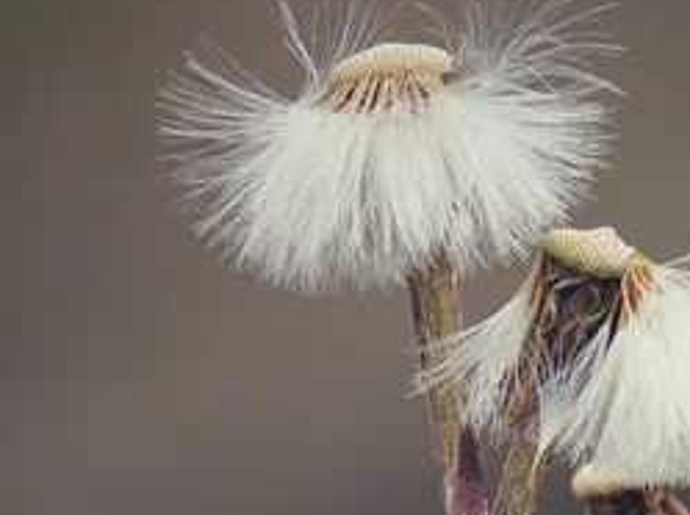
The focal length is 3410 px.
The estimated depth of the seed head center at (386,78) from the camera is 26 cm.
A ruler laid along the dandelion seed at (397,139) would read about 3 cm.
